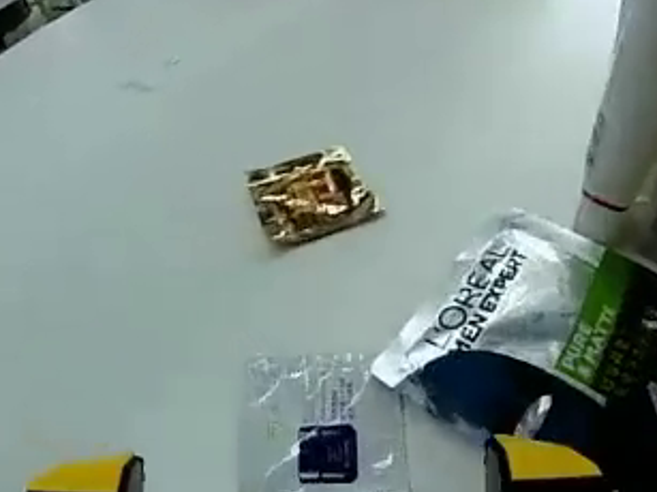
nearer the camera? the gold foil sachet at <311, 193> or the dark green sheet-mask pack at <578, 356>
The dark green sheet-mask pack

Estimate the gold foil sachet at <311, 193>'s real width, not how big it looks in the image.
0.060 metres

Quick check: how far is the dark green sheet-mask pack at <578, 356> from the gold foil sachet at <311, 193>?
0.160 metres

